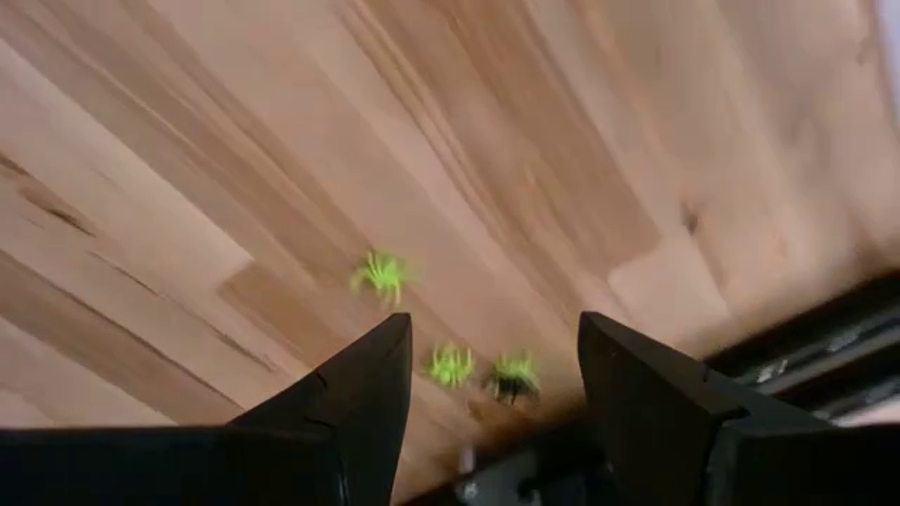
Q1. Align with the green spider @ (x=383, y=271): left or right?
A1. Left

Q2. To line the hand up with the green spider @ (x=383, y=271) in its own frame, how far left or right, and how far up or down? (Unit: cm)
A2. Left: 4.8 centimeters; down: 3.2 centimeters

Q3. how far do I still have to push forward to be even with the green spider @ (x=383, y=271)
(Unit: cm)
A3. 11.2 centimeters

